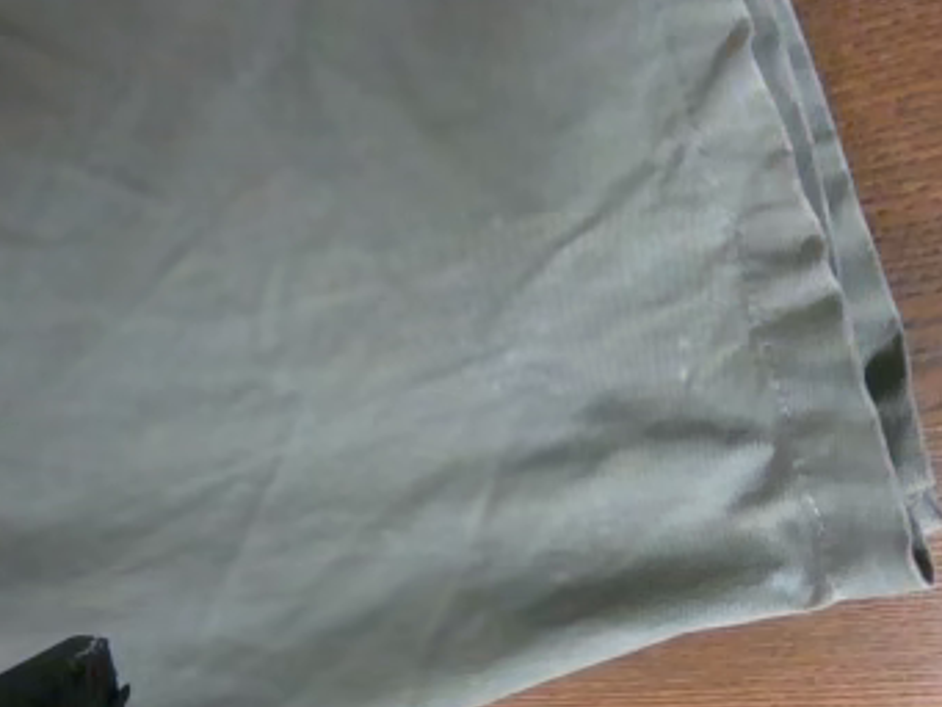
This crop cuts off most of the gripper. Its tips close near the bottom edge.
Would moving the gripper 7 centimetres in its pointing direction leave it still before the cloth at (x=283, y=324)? yes
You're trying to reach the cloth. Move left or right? left
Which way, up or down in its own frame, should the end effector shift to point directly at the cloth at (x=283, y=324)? down
